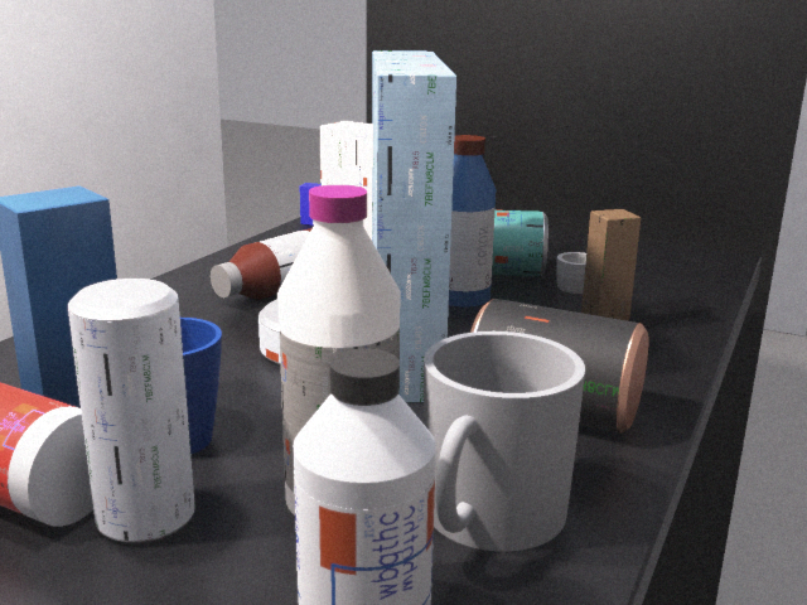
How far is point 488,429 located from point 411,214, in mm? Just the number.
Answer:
186
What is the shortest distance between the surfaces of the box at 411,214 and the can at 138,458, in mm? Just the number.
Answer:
163
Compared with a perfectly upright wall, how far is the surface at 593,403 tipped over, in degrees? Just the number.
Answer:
10
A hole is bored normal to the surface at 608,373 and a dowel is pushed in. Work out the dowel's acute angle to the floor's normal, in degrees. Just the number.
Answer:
65
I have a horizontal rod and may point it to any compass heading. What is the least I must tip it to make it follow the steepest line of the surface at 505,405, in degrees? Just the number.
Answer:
89
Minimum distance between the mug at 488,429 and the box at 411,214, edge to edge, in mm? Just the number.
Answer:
90
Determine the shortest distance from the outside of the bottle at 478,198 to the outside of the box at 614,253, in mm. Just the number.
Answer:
95
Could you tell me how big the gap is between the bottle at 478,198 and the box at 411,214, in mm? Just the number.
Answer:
30
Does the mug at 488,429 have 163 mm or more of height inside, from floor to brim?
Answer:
no
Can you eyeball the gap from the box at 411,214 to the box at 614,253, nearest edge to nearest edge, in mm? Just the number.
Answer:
132
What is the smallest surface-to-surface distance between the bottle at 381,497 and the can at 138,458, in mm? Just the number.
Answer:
85
